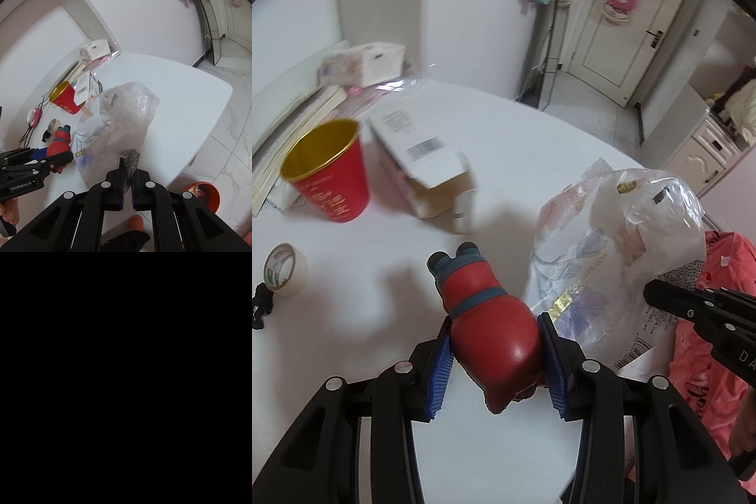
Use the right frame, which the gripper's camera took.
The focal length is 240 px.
Question: The white table at (341,330) from the red cup at (332,177), distance, in millimetres?
Answer: The direct distance between the white table at (341,330) and the red cup at (332,177) works out to 120 millimetres.

Question: Please report the distance between the lens and the red toy at (492,322). Measure in millimetres.
Answer: Along the camera's viewing axis, the red toy at (492,322) is 94 millimetres out.

Question: How far from the camera would you say the red cup at (332,177) is, in millimetres?
Answer: Along the camera's viewing axis, the red cup at (332,177) is 136 millimetres out.

Question: Camera distance of the white table at (341,330), in millimetres?
Answer: From the lens, the white table at (341,330) is about 151 millimetres away.

Question: How far do you reckon the red toy at (492,322) is from the surface at (425,214), in millimetres?
Answer: As the crow flies, the red toy at (492,322) to the surface at (425,214) is 134 millimetres.

Question: Find the distance between the surface at (432,233) and the camera. Measure in millimetres.
Answer: Relative to the camera, the surface at (432,233) sits at a depth of 199 millimetres.

Question: Say whether the open box at (423,171) sits closer to the lens than the surface at (324,389) does.
Answer: No.

Question: Identify the one closer to the camera: the surface at (640,400) or the surface at (440,438).
Answer: When the surface at (640,400) and the surface at (440,438) are compared by distance to the camera, the closer is the surface at (640,400).

